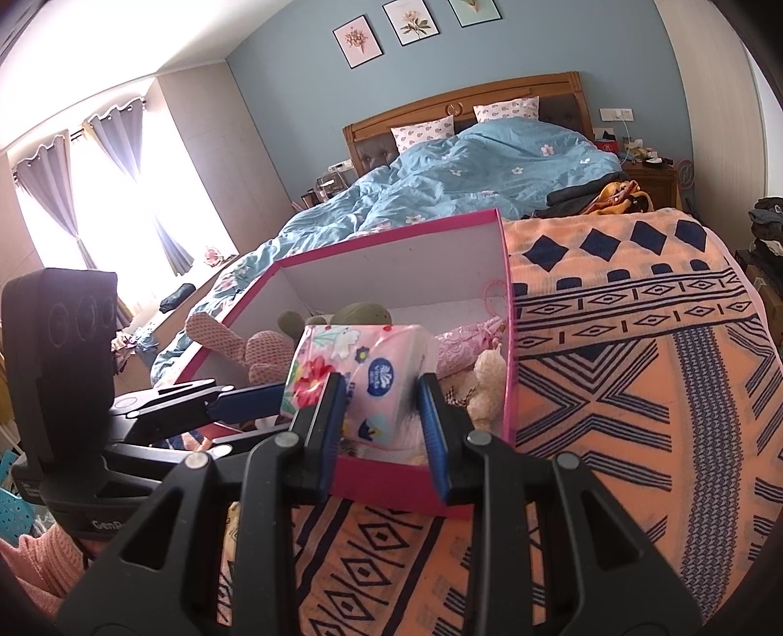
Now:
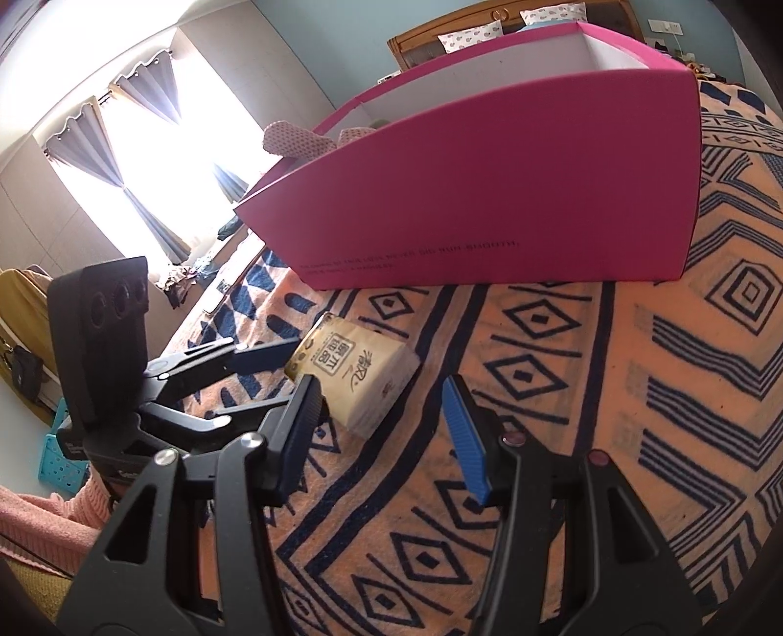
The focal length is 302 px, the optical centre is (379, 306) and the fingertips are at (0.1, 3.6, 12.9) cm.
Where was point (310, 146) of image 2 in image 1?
[225, 344]
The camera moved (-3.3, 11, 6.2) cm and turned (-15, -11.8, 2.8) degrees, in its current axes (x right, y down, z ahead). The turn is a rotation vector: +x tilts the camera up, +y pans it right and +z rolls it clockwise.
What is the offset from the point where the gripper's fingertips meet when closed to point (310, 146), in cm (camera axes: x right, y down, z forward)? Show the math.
In image 1: (225, 344)
Lens distortion: too large to triangulate
Depth by eye ≈ 23.6 cm
Right of the camera ≈ -6.1 cm
Down from the camera ≈ -14.2 cm
From the fingertips = (right, down, depth) - fingertips = (-6.1, -14.2, 23.6) - (0.1, 3.6, 12.9) = (-6.2, -17.8, 10.7) cm
Is that point where the fingertips would close? no
